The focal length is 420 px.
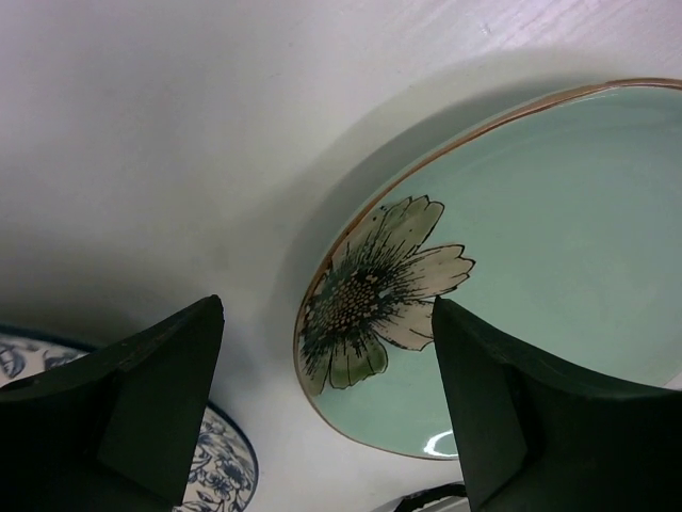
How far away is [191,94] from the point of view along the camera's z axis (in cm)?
11.7

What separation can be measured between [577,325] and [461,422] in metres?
0.119

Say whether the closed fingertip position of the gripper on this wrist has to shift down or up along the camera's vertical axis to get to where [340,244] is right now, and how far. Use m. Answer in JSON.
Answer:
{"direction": "up", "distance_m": 0.022}

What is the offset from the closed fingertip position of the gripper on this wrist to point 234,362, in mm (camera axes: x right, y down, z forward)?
(-43, 29, 39)

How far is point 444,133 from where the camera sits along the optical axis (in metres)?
0.135

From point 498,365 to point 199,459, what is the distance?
0.188 meters

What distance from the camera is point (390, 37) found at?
0.115 meters

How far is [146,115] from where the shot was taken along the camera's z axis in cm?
11.9

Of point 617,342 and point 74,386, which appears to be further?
point 617,342

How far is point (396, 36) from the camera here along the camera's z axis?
115 mm

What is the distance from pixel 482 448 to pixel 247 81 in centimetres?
11.4

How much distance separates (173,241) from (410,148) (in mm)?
88

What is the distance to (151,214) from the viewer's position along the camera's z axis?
0.138 metres

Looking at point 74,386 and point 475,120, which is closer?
point 74,386

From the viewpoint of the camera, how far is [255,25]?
109mm

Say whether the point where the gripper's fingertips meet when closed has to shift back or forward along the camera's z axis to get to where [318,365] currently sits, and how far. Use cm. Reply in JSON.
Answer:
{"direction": "forward", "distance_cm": 2.0}

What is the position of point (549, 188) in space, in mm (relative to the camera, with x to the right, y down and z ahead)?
(75, -25, 152)

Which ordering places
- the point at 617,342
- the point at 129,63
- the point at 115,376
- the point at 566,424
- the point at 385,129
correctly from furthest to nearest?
the point at 617,342 → the point at 385,129 → the point at 129,63 → the point at 115,376 → the point at 566,424

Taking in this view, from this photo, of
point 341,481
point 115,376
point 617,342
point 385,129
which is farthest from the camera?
point 341,481

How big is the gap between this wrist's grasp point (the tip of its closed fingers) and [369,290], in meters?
0.020

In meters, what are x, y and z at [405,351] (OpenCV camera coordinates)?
(0.027, 0.043, 0.189)

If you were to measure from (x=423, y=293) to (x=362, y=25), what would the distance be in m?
0.099

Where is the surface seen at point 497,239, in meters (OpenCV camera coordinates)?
(0.060, -0.007, 0.164)

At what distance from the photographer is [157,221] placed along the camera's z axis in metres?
0.140

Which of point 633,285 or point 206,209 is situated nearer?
point 206,209

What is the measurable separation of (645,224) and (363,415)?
15.0 cm

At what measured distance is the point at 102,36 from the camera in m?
0.106
